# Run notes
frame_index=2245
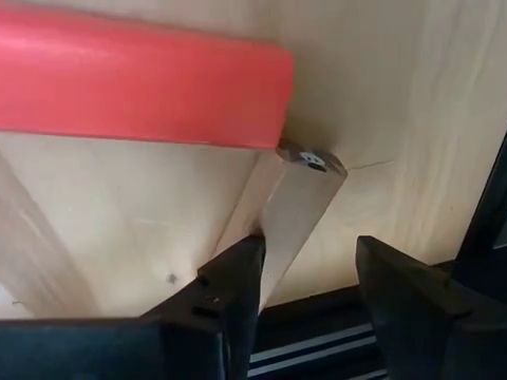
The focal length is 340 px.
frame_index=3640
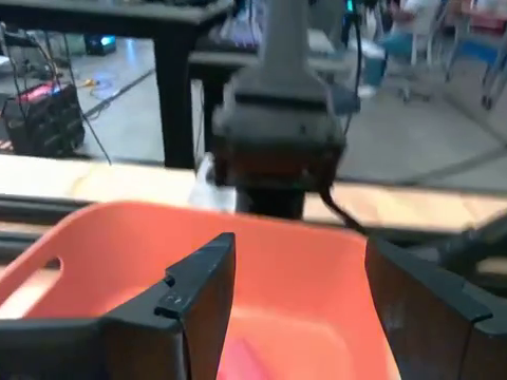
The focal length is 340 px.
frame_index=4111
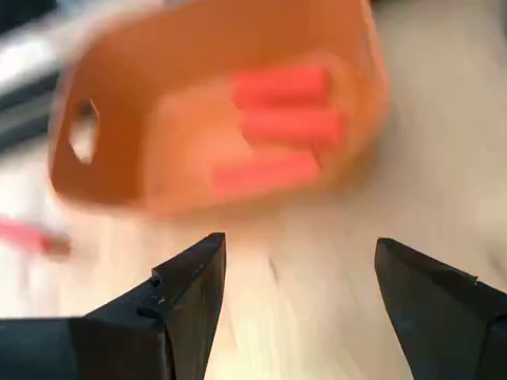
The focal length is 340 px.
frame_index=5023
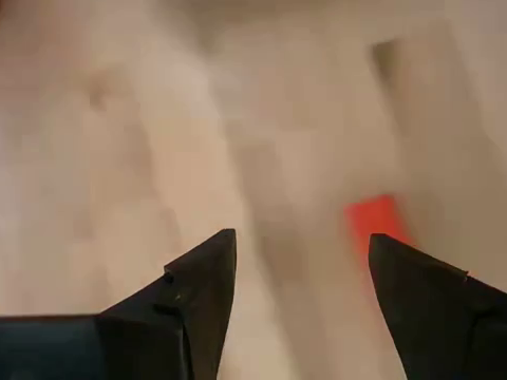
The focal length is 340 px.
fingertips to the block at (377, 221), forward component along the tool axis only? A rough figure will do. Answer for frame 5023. ~7 cm
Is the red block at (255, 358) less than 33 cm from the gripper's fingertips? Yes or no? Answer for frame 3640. yes
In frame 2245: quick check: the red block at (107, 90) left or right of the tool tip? left
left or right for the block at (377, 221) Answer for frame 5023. right
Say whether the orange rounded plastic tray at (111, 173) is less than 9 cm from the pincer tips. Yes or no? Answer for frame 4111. no
